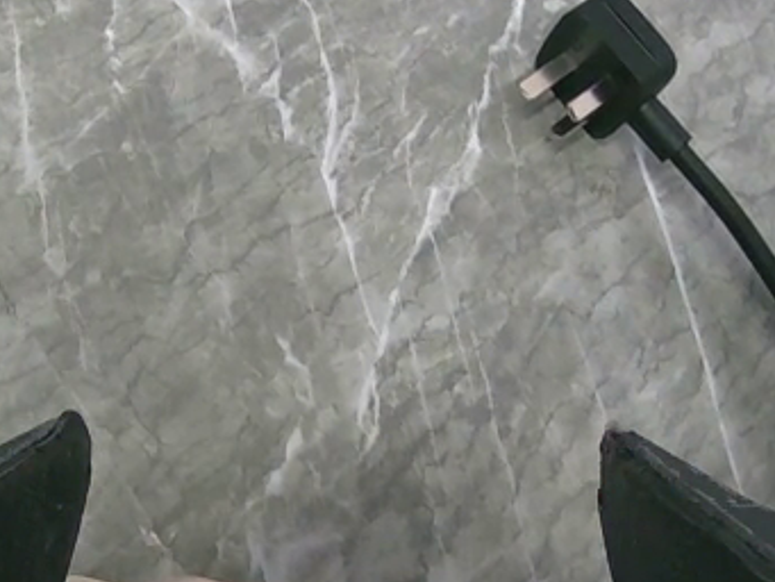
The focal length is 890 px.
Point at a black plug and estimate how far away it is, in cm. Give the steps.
Location: (603, 60)
Edge pixels: (557, 25), (672, 157)
Apparent size = sqrt((672 - 557)^2 + (157 - 25)^2) = 175 px
Actual size: about 5.3 cm
Distance from the camera = focal length * actual size / apparent size = 890 * 5.3 / 175 = 27.0 cm
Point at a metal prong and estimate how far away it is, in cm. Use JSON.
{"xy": [532, 85], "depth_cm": 26.6}
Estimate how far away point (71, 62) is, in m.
0.24
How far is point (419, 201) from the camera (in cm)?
25.8
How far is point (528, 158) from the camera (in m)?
0.27
